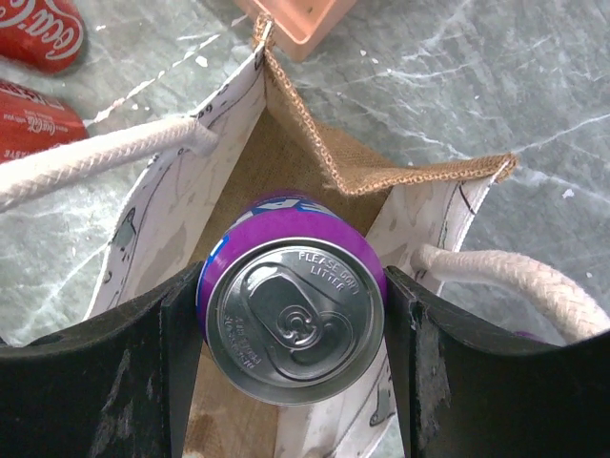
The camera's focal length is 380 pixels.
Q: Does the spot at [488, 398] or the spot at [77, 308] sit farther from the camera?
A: The spot at [77, 308].
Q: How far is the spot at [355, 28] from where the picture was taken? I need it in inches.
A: 11.1 inches.
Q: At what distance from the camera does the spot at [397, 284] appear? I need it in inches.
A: 4.8 inches.
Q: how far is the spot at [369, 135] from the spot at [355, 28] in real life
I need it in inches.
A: 3.2 inches.
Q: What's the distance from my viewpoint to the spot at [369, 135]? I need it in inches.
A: 11.6 inches.
